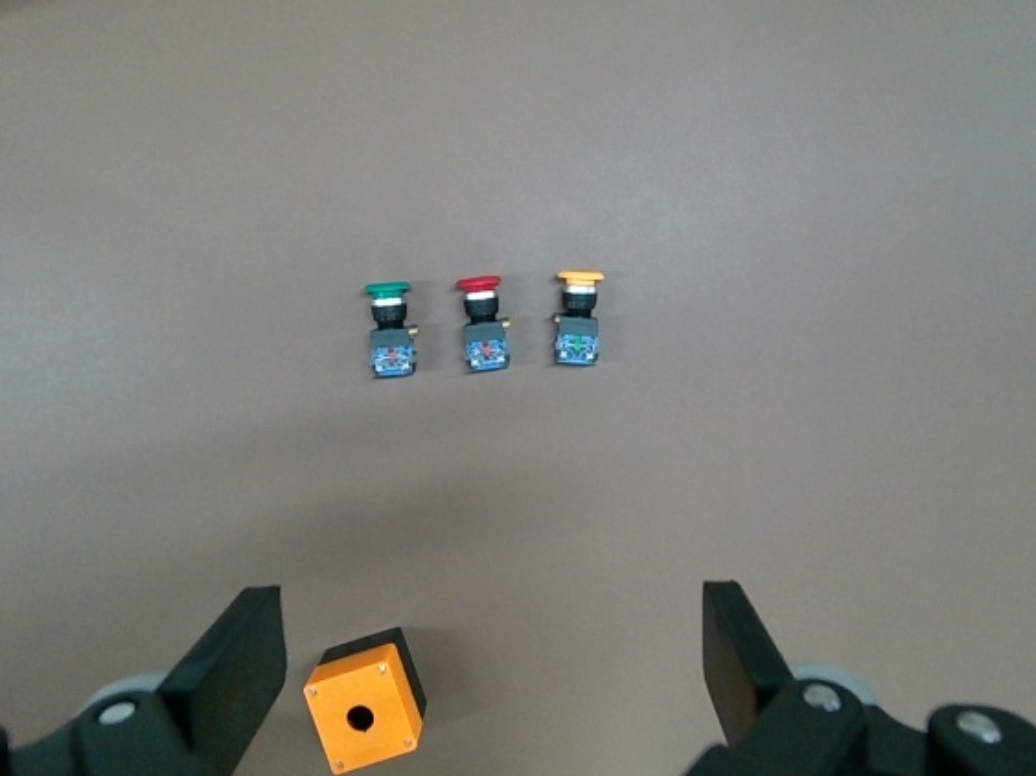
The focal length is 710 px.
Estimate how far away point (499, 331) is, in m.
0.589
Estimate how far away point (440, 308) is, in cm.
61.4
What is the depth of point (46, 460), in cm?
61.4
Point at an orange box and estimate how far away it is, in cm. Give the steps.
Position in the image: (365, 697)
Edge pixels: (313, 718), (420, 684)
Size in pixels = sqrt((420 - 313)**2 + (718 - 684)**2) = 112 px
Actual size ~ 9.0 cm
Distance = focal length * actual size / size in pixels = 710 * 9.0 / 112 = 57.1 cm
